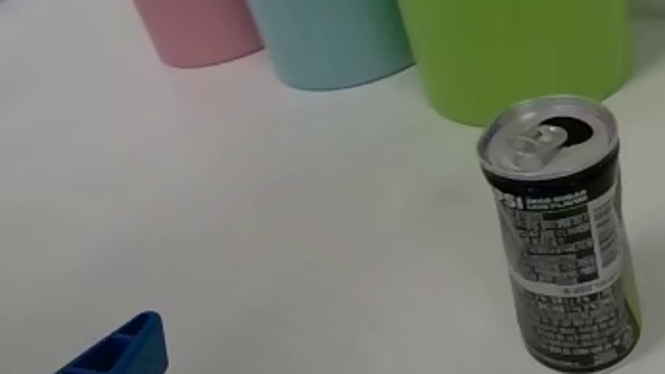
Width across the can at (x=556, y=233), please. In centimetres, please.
Approximately 4.6cm.
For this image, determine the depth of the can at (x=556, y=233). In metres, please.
The depth is 0.267m.
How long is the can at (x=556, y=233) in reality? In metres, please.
Somewhere around 0.112m.
